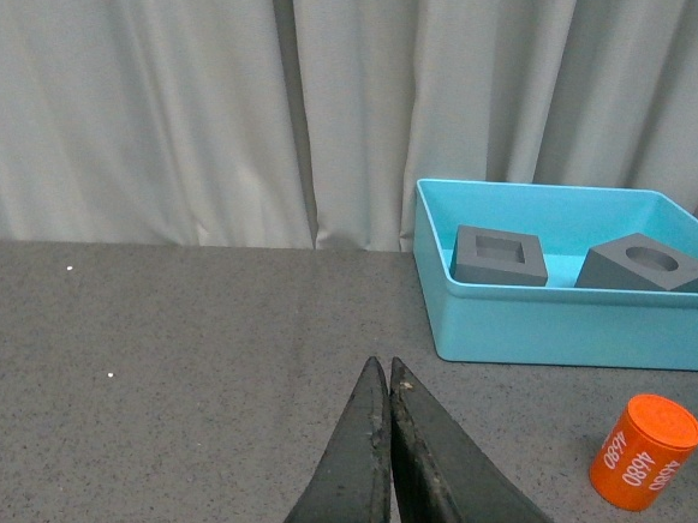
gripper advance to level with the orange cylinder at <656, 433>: 155mm
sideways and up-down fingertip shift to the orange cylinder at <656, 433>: 216mm right, 188mm down
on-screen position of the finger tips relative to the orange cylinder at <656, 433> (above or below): above
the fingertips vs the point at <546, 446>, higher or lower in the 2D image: higher
